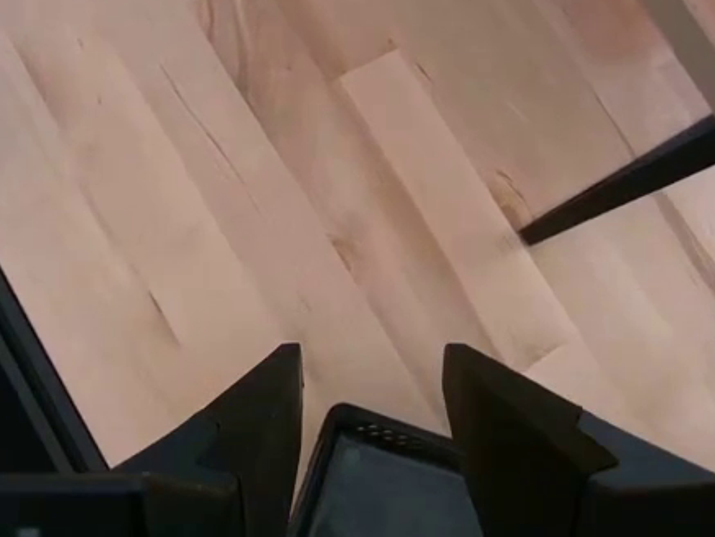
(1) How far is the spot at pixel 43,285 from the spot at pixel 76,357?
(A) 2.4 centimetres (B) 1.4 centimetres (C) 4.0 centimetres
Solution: (C)
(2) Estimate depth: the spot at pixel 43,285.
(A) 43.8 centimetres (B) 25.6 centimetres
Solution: (B)
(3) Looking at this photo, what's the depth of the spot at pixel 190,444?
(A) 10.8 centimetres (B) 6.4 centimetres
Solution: (B)
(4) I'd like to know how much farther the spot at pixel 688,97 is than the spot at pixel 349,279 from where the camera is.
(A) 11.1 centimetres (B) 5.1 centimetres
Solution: (B)
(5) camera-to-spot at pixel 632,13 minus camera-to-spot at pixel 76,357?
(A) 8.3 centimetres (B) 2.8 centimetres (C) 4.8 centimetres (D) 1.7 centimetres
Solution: (A)
